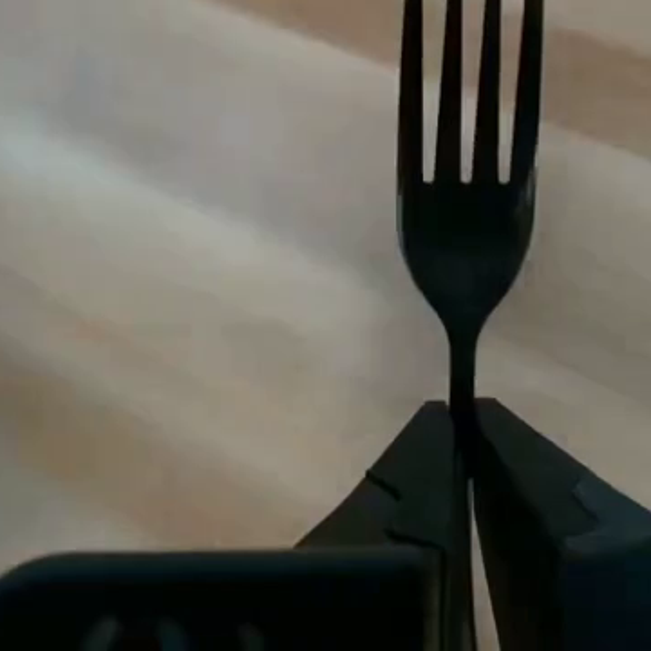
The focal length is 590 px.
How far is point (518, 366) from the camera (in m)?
0.124
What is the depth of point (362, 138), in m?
0.127
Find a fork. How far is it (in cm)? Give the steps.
Location: (463, 217)
Opposite edges: (401, 224), (531, 228)
Size in pixels = sqrt((531 - 401)**2 + (228 - 224)**2) = 130 px
Physical size ~ 2.2 cm
Distance from the camera = focal length * physical size / size in pixels = 590 * 2.2 / 130 = 10.0 cm
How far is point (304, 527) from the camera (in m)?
0.146
